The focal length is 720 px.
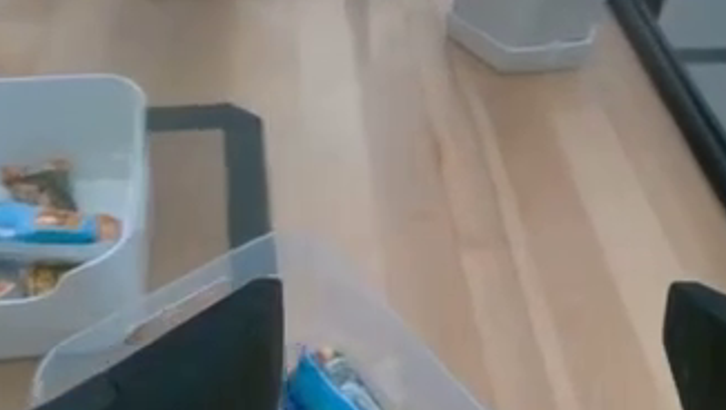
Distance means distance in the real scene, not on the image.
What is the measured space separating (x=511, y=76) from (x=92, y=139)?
0.32 meters

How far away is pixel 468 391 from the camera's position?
388 millimetres

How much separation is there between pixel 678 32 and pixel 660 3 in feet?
5.29

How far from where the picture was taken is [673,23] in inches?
83.65

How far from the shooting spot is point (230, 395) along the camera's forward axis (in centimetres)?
8.4

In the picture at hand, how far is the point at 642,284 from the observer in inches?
17.32

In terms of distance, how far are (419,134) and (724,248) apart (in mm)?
221

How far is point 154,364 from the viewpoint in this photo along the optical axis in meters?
0.08

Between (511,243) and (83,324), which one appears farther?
(511,243)

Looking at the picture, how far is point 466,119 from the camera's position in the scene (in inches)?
21.19

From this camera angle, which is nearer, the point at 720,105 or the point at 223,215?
the point at 223,215

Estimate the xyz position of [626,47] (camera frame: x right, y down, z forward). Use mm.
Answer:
(226, -134, 609)

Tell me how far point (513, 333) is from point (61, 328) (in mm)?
243

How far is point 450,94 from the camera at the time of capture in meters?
0.56

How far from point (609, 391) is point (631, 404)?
0.01 m

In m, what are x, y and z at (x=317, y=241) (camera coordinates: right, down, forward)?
(-0.028, 0.023, 0.455)

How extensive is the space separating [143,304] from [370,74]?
10.25 inches

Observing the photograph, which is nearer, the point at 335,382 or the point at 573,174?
the point at 335,382

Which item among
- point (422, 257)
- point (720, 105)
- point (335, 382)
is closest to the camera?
point (335, 382)

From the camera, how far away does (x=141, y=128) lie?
402 mm

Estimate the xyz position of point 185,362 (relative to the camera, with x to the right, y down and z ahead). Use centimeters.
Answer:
(-1.9, 1.7, 7.8)

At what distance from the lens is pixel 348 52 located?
58.7 centimetres

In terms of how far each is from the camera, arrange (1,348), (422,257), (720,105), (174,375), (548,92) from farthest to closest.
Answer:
1. (720,105)
2. (548,92)
3. (422,257)
4. (1,348)
5. (174,375)
